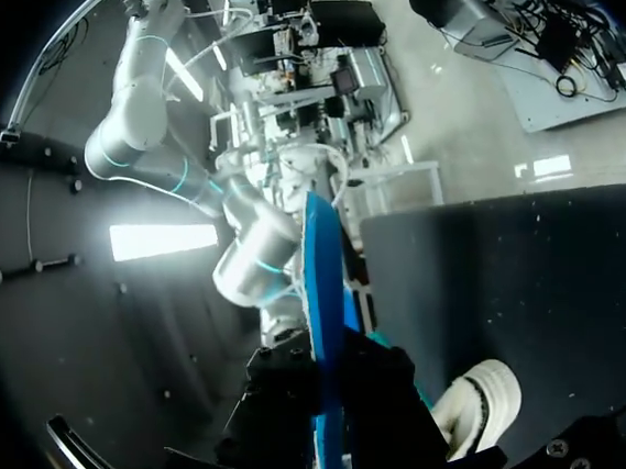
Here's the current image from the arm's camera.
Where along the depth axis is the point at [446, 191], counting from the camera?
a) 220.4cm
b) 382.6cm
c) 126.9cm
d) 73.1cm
c
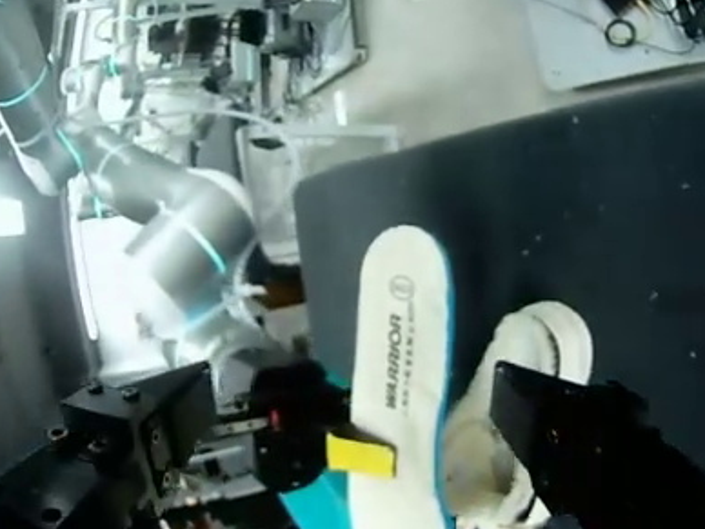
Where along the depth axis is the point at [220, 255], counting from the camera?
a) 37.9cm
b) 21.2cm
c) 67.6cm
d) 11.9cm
a
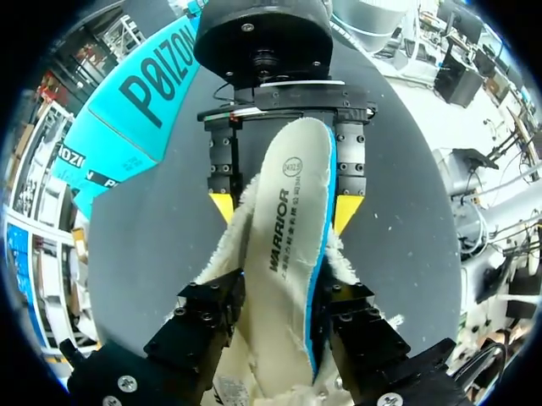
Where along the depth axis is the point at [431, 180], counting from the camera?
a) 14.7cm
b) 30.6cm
a
